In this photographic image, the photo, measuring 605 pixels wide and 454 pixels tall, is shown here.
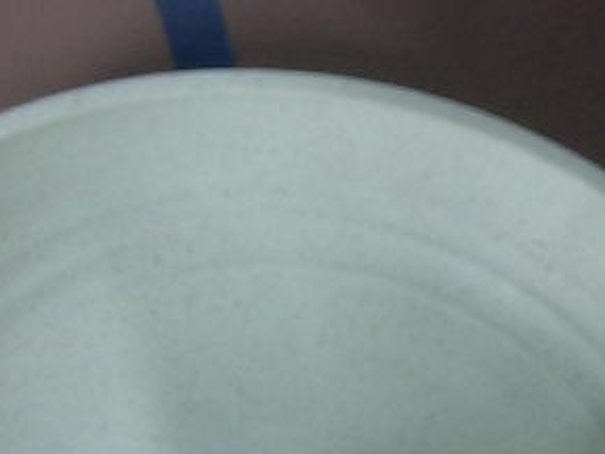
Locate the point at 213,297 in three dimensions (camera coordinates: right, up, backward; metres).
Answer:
(-0.015, -0.012, -0.166)

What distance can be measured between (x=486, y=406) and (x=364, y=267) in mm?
32

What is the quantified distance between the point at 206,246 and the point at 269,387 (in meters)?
0.026

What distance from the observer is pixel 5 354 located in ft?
0.555

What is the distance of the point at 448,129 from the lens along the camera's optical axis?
137 mm

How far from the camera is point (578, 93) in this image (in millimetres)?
159

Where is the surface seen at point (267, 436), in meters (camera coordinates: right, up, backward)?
(-0.006, -0.036, -0.167)

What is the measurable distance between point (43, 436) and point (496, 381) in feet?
0.258

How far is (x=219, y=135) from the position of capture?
0.147 metres

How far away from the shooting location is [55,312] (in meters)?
0.167

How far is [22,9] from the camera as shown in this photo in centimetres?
16.9

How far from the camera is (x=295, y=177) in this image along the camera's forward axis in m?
0.154

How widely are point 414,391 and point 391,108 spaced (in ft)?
0.171

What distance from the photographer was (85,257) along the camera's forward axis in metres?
0.164

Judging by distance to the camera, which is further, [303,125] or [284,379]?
[284,379]

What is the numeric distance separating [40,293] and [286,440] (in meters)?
0.047

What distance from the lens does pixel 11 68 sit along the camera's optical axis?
170 mm

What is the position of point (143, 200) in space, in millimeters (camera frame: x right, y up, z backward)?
(-25, 4, -159)
